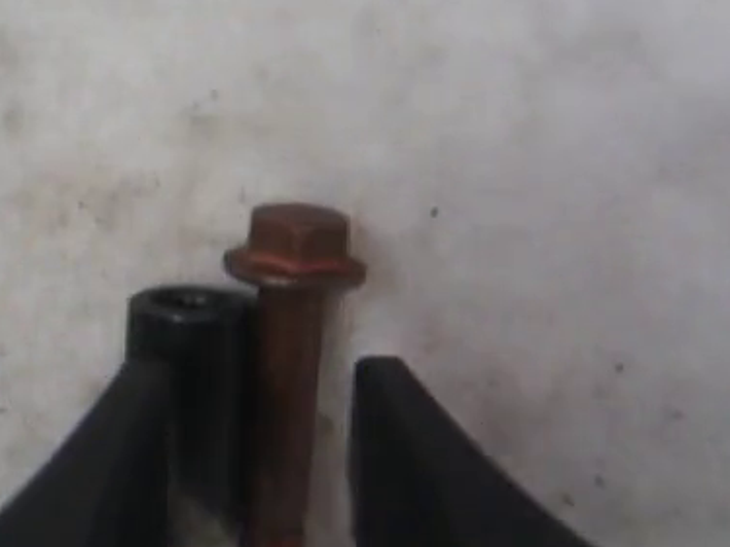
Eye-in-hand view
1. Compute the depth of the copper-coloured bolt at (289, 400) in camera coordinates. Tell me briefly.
It's about 13.7cm away.
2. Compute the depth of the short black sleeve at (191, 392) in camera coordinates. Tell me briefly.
It's about 13.2cm away.
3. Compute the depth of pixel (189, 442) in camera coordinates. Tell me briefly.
It's about 13.4cm away.
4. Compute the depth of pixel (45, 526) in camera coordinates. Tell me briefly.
It's about 8.0cm away.
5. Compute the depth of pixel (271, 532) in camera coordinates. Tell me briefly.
It's about 14.2cm away.
